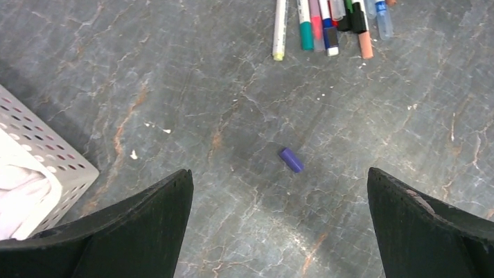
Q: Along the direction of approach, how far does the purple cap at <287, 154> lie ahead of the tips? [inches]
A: About 4.8 in
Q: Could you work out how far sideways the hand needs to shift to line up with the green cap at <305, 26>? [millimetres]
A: Right 29 mm
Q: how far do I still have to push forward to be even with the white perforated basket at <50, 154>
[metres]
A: About 0.092 m
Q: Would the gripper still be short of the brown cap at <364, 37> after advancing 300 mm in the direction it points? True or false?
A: False
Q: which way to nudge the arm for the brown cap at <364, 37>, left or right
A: Right
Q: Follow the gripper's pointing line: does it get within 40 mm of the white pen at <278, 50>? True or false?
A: False
